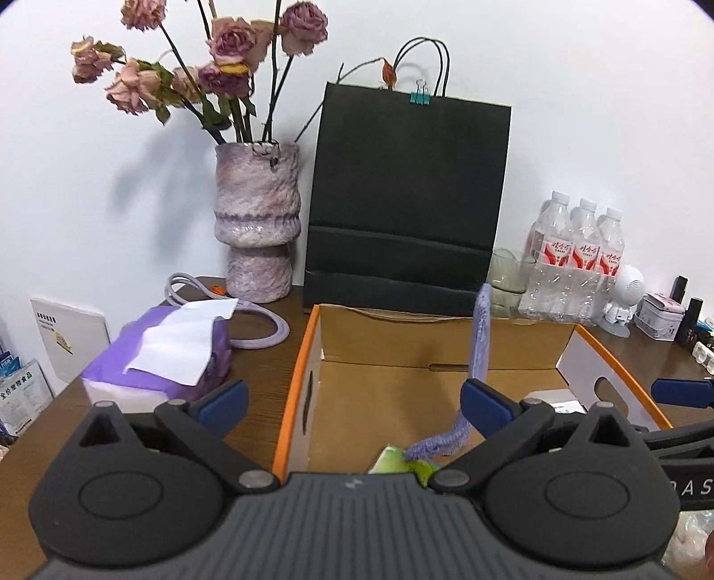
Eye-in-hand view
At what distance from the camera does the surface at (167,375) appear? I need it in centimetres. roughly 22.0 cm
which one is more distant the surface at (91,221) or the surface at (498,33) the surface at (91,221)
depth of the surface at (626,300) relative to the surface at (529,344), how much more
I need it in centimetres. roughly 11.2 cm
Report the point-to-point distance between the surface at (498,33) and the surface at (529,344). I need it in centimetres. roughly 49.9 cm
I need to know: is the surface at (561,541) over 2 cm from the camera? yes
What's the depth to the surface at (234,566)? I need it in centimetres. roughly 3.5 cm
What is the Euclidean distance between the surface at (91,221) and the surface at (561,541)? I need it in centimetres. roughly 88.7 cm
